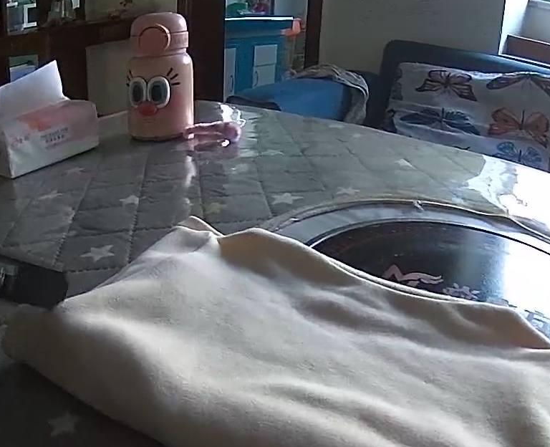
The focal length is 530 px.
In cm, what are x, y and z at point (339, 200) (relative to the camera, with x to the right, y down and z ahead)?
(5.3, -2.0, 44.6)

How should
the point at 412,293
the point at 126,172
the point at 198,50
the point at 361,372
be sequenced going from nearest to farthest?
the point at 361,372 < the point at 412,293 < the point at 126,172 < the point at 198,50

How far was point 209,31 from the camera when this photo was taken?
9.101ft

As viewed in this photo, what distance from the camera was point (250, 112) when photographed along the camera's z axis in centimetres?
76.8

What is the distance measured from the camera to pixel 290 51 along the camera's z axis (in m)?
3.971

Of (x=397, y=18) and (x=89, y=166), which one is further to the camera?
(x=397, y=18)

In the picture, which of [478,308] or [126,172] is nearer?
[478,308]

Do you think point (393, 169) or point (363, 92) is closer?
point (393, 169)

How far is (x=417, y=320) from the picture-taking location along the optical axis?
0.848 ft

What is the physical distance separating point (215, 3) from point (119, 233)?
2650 millimetres

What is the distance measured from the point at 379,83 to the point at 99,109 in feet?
6.407

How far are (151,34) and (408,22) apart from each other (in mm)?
1697

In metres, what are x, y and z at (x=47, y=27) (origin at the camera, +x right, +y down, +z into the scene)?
(-1.148, -1.025, 2.407)

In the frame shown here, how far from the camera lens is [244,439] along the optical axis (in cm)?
17.8

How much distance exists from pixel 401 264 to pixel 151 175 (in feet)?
0.869

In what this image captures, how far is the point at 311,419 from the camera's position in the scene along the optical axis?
184 millimetres

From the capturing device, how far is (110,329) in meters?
0.225

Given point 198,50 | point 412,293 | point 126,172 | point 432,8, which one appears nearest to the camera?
point 412,293

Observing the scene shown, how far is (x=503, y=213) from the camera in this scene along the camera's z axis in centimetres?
44.1

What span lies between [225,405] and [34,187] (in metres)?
0.387

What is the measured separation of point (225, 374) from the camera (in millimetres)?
212

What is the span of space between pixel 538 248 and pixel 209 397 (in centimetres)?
30.2

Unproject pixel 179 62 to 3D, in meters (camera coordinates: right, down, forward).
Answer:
(-0.112, -0.189, 0.598)
